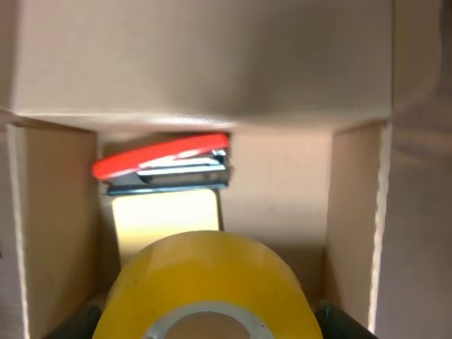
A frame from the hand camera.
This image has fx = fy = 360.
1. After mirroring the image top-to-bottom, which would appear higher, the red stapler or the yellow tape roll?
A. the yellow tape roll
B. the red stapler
A
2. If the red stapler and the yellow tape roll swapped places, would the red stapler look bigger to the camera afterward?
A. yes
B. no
A
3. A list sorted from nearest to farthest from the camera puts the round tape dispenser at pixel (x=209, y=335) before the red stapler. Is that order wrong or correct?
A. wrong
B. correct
B
